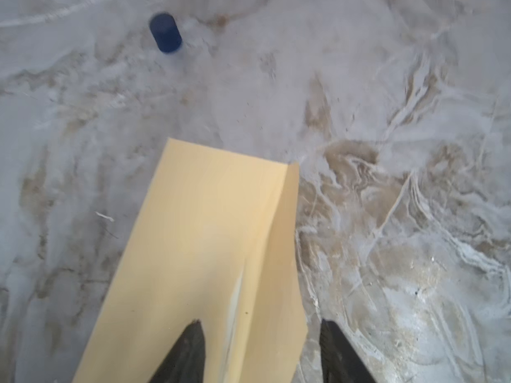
Prompt: Is the envelope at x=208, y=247 inside 3 inches of the manipulator's finger tips?
Options: No | Yes
Response: No

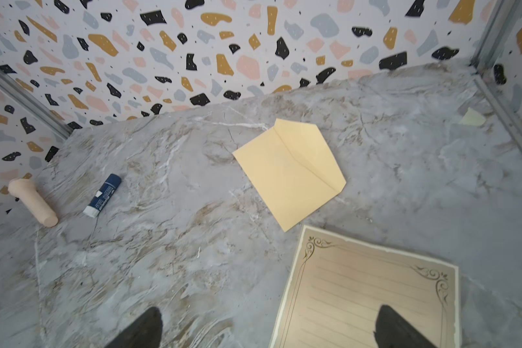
Prompt: Is the letter inside 20 inches of the manipulator's finger tips?
Options: No | Yes
Response: Yes

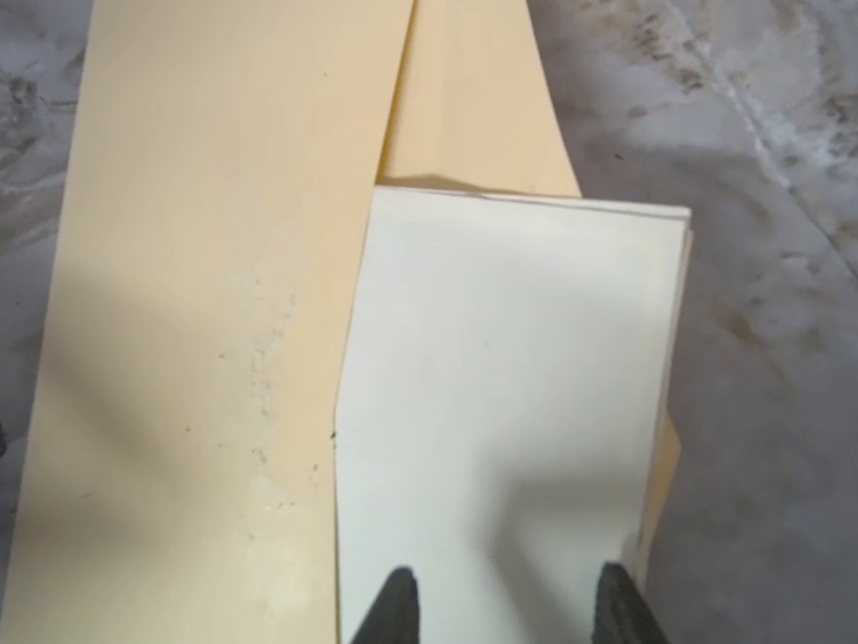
Prompt: Is the letter at x=500, y=379 inside 0.6 inches of the manipulator's finger tips?
Options: Yes | No
Response: No

